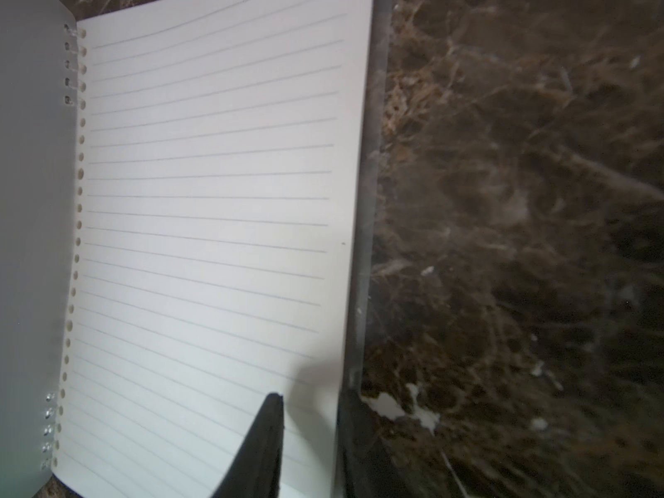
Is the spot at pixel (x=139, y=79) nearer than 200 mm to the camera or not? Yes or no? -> yes
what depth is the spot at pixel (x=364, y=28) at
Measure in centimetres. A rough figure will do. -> 10
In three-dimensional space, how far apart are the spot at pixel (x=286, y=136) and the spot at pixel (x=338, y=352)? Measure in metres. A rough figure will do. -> 0.08
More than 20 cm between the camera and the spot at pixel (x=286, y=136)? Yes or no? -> no
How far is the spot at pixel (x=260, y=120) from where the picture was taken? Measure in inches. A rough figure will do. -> 4
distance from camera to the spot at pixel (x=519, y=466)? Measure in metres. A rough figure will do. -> 0.08
